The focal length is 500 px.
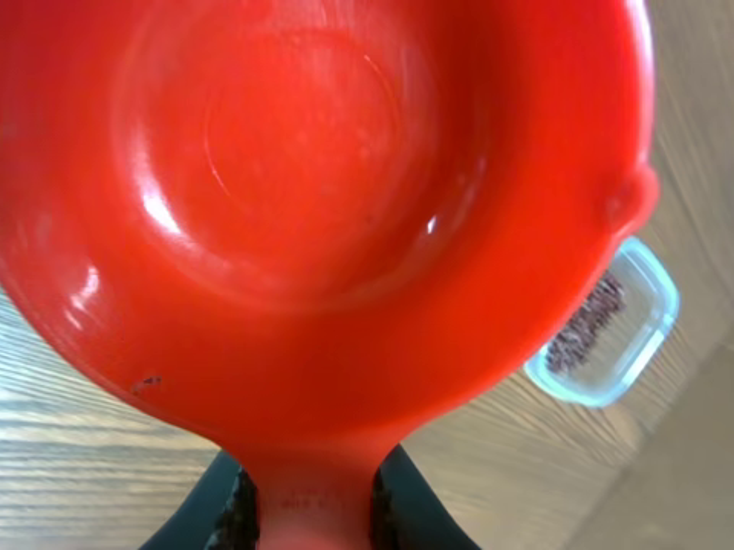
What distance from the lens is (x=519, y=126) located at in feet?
0.328

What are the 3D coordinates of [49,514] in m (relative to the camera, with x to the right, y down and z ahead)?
(-0.181, 0.137, 0.266)

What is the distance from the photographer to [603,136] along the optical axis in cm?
9.0

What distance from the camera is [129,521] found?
0.300 meters

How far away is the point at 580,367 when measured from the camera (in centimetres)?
44.7

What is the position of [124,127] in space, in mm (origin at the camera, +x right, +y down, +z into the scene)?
(-48, -29, 94)

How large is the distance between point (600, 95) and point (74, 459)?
29.7cm

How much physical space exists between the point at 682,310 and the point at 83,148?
27.60 inches

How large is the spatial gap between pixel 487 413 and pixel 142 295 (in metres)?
0.439

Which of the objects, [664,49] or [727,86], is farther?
[727,86]

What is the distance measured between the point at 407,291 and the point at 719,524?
777 mm

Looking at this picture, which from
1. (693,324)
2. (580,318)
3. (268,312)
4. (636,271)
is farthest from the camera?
(693,324)

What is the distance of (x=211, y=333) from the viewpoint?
0.096 m

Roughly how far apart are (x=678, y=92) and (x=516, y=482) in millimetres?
428

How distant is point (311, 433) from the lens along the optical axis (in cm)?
8.2

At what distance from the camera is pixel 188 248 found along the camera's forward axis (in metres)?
0.103

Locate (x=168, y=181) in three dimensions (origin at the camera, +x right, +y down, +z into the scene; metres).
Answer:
(-0.041, -0.020, 0.100)

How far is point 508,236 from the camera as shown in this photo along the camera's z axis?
0.337 ft

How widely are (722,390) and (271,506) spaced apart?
823mm

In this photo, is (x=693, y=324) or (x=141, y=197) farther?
(x=693, y=324)

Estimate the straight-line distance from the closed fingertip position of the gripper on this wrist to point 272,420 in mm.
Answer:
16

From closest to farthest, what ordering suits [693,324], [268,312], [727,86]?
[268,312] < [727,86] < [693,324]

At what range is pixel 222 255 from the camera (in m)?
0.106

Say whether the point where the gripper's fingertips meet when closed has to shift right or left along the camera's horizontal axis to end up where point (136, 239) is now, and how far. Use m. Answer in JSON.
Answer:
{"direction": "left", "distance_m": 0.037}

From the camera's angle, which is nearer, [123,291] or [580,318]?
[123,291]

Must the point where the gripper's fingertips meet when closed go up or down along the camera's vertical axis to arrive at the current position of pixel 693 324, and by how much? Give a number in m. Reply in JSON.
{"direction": "down", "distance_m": 0.030}

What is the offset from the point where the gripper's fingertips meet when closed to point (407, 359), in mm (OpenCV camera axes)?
(17, -18, 3)
